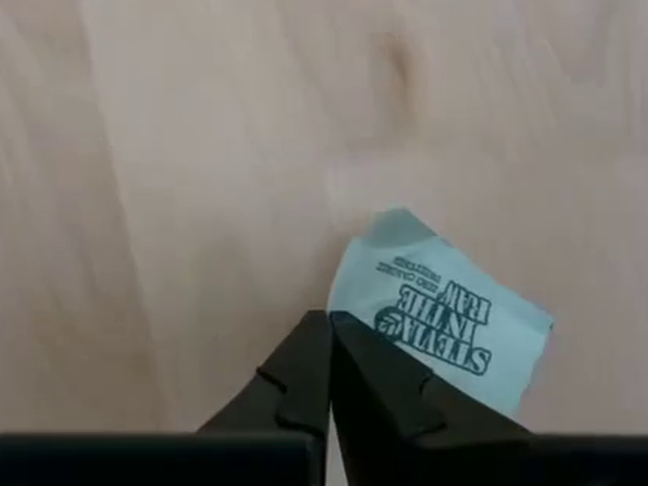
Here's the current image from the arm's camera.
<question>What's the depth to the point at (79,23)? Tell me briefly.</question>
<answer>Somewhere near 11.2 centimeters.</answer>
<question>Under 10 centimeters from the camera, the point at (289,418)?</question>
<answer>yes</answer>
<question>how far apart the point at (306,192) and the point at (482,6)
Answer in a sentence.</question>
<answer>It's about 7.1 centimeters.</answer>
